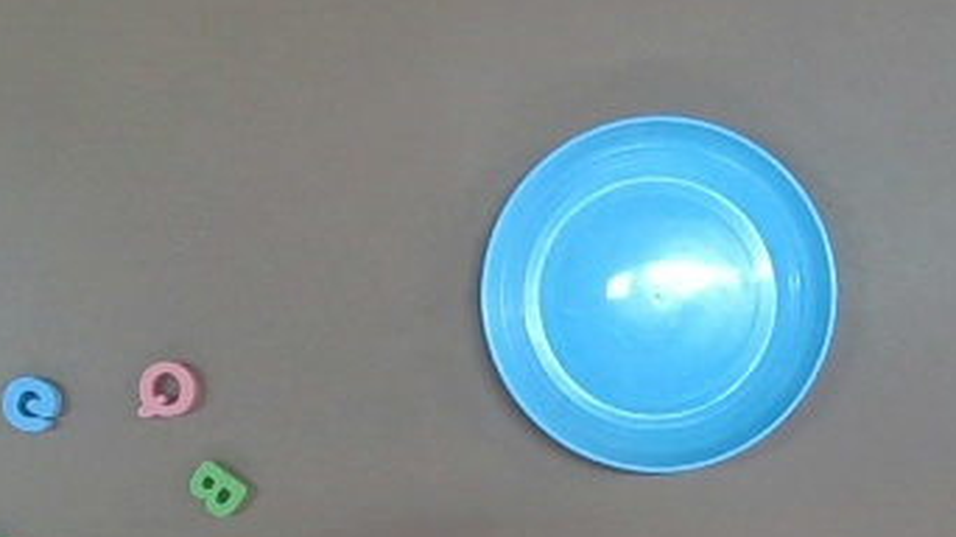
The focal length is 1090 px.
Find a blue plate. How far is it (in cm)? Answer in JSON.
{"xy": [661, 275], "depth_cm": 62.4}
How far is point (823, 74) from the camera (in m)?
0.62
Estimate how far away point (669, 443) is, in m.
0.62
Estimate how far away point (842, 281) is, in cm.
62.8
